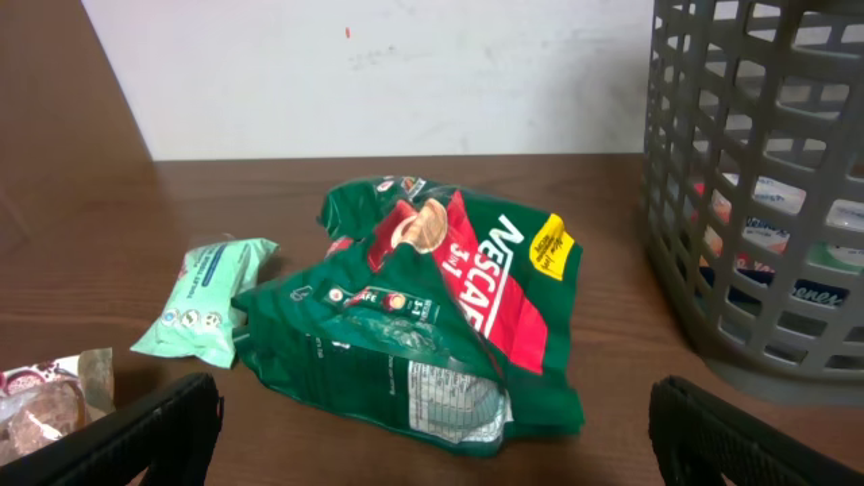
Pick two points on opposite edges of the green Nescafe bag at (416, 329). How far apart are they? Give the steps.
True size ≈ 17.7 cm
Endpoints: (388, 428), (457, 188)
Size in pixels = √((457 - 388)² + (428 - 188)²) = 250 px
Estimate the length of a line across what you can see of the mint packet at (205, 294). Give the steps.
True size ≈ 9.8 cm
Endpoints: (181, 356), (226, 242)
Size in pixels = √((226 - 181)² + (356 - 242)²) = 123 px
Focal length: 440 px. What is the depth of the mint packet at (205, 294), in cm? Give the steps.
Depth = focal length × true size / size in pixels = 440 × 9.8 / 123 = 35.1 cm
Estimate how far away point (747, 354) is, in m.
0.255
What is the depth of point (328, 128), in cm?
62.3
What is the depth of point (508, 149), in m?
0.609
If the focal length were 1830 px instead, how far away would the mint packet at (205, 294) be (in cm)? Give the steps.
Depth = focal length × true size / size in pixels = 1830 × 9.8 / 123 = 145.8 cm
